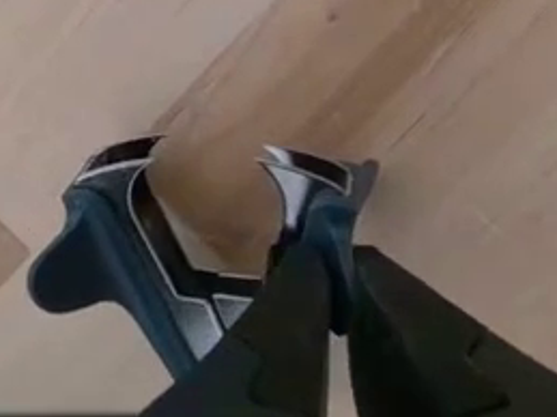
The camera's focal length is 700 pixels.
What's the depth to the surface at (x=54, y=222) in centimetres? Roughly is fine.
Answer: 14
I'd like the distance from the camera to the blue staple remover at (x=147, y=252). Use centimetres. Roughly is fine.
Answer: 12
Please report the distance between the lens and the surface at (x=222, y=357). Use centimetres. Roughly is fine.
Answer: 7
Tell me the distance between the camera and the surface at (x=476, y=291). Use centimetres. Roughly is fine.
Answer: 13
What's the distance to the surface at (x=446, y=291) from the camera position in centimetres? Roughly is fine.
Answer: 13
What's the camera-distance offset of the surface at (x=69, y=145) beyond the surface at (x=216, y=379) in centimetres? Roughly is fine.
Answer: 6
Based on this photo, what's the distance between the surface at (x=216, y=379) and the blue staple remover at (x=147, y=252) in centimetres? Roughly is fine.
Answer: 6
